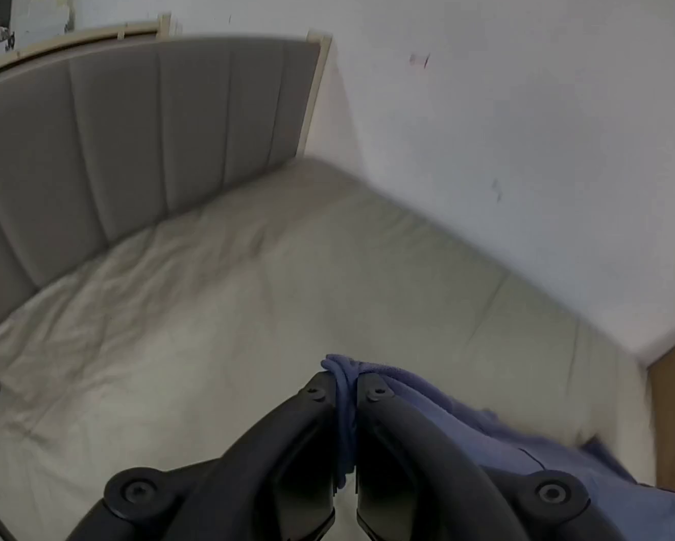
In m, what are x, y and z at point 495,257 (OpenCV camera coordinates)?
(0.459, -0.032, 0.765)

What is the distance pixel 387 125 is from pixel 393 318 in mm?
534

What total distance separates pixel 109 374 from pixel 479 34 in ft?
3.174

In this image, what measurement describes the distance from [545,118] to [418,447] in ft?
2.492

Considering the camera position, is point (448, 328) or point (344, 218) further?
point (344, 218)

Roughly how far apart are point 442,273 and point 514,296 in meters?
0.229

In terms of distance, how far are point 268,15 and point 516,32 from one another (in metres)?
0.738

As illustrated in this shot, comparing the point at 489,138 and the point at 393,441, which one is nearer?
the point at 393,441

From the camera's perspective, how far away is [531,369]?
0.506 meters

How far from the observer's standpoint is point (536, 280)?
0.738m

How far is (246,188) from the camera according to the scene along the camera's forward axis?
68.2cm

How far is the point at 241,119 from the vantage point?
0.568m

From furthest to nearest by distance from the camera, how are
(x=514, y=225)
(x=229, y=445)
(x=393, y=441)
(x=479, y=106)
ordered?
(x=514, y=225) → (x=479, y=106) → (x=229, y=445) → (x=393, y=441)

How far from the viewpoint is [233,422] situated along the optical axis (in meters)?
0.329

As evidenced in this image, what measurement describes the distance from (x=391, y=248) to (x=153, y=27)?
1.338 meters

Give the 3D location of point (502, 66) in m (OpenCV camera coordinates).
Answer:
(0.385, -0.471, 0.489)

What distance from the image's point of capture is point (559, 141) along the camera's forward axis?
51.5cm

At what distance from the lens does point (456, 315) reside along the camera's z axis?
56.1 centimetres

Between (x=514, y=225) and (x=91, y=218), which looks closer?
(x=91, y=218)

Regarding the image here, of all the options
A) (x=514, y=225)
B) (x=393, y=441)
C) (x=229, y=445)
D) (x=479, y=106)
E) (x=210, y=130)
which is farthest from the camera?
(x=514, y=225)

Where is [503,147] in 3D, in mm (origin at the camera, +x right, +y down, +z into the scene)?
(417, -303, 602)

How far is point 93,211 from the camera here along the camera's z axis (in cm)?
37.5

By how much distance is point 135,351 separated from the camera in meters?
0.346
